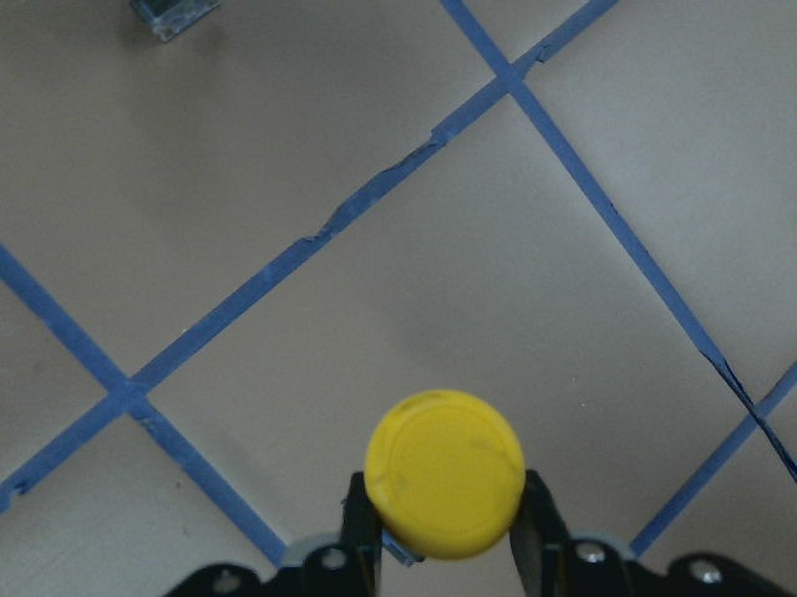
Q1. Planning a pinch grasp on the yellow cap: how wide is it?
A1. About 3.9 centimetres.

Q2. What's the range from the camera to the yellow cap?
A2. About 14.8 centimetres.

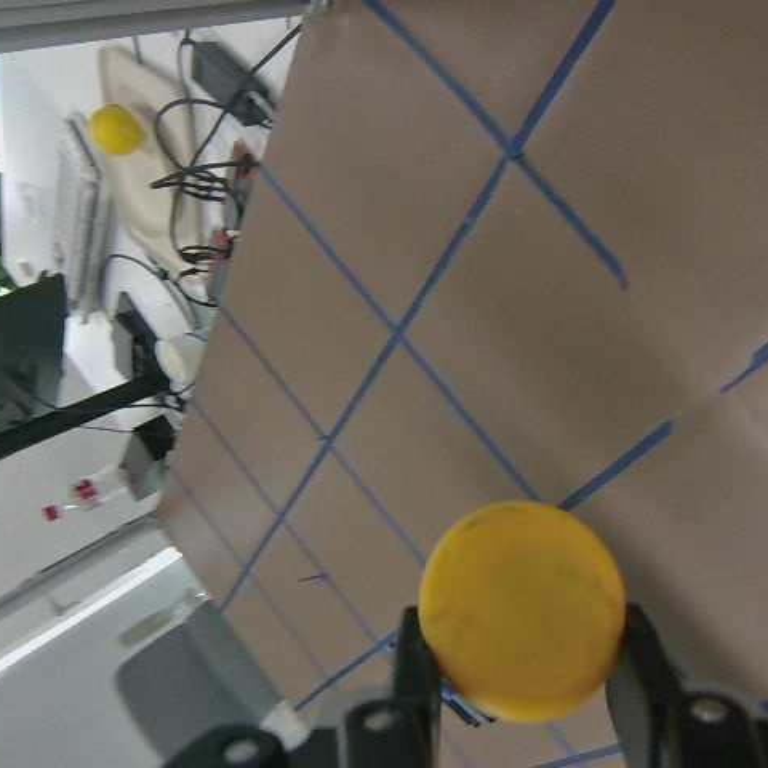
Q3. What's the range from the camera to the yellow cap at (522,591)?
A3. About 14.4 centimetres.

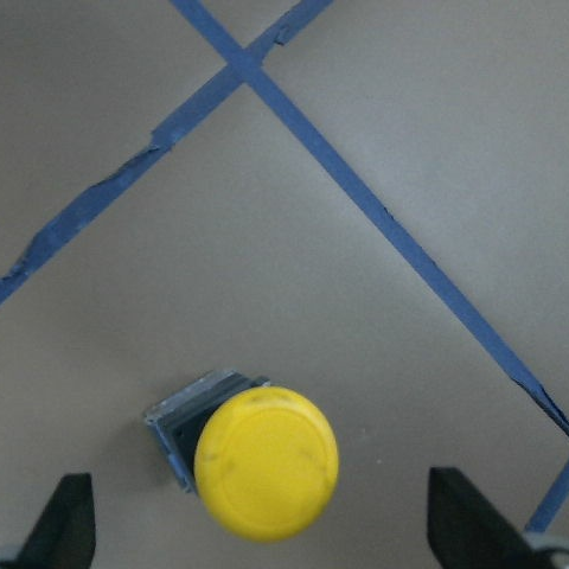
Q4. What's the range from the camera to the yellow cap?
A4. About 16.3 centimetres.

